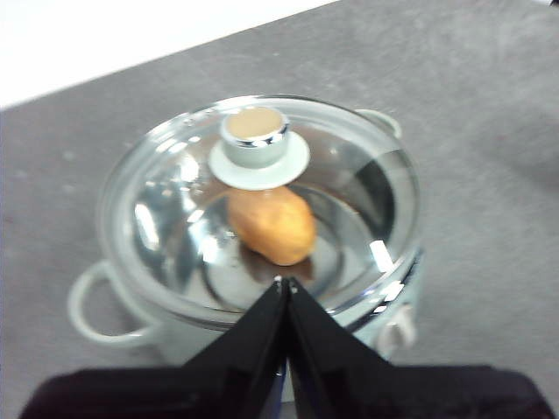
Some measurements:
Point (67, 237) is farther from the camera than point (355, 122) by 0.113 m.
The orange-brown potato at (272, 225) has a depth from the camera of 0.331 m.
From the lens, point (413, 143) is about 0.530 m away.
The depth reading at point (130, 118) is 0.632 m.
